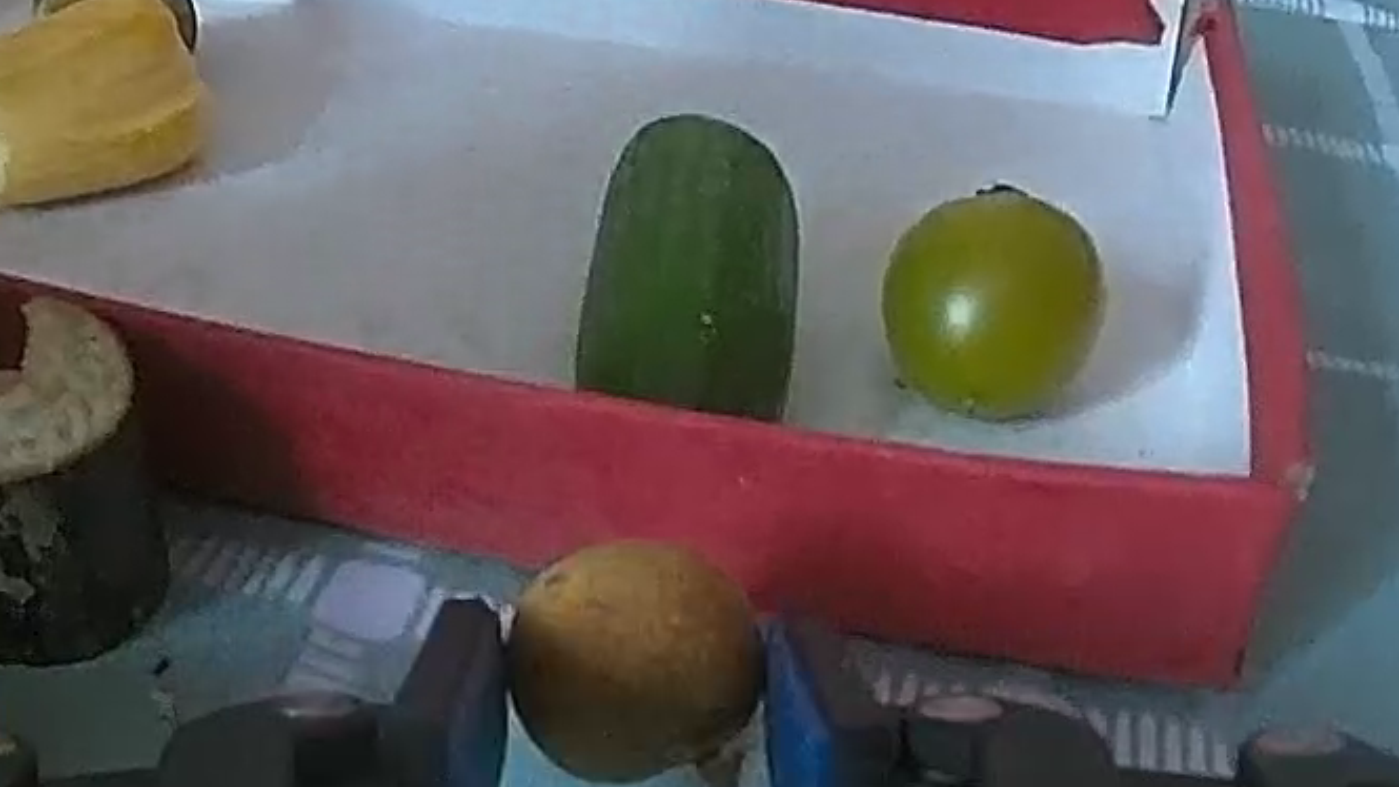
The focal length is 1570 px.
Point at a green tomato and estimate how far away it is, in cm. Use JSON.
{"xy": [989, 301], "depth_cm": 22.7}
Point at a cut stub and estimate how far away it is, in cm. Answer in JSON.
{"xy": [19, 474], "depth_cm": 17.6}
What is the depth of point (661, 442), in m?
0.190
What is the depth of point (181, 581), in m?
0.207
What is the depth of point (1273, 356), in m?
0.211
